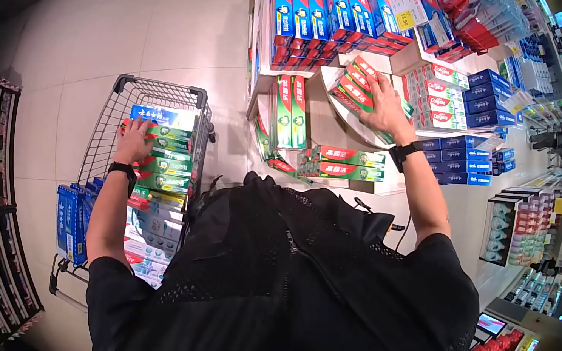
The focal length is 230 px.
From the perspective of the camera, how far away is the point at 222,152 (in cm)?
146.4

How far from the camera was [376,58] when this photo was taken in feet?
2.11

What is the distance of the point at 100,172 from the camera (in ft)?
2.19

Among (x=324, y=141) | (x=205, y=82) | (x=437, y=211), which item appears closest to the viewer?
(x=437, y=211)

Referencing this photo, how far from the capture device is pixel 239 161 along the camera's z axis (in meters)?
1.50

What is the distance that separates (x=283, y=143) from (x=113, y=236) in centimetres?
53.6

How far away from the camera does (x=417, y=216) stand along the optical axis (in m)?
0.42

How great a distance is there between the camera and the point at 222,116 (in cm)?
145.9

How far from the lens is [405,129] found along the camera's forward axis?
472mm

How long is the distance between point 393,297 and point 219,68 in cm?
160.9

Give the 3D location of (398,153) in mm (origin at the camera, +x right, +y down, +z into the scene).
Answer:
(275, -48, 493)

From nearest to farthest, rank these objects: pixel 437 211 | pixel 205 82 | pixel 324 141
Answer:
pixel 437 211, pixel 324 141, pixel 205 82

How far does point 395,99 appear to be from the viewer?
1.721 feet

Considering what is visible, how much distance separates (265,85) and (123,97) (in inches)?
22.26

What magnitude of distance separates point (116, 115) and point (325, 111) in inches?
33.56

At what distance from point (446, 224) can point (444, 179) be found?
502mm

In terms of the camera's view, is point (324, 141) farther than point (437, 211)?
Yes

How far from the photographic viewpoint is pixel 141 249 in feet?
1.77

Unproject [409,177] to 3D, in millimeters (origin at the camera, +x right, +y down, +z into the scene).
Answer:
(285, 9, 460)

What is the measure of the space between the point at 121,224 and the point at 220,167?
3.684ft

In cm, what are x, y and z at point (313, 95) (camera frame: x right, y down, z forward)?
(14.1, -33.9, 94.1)
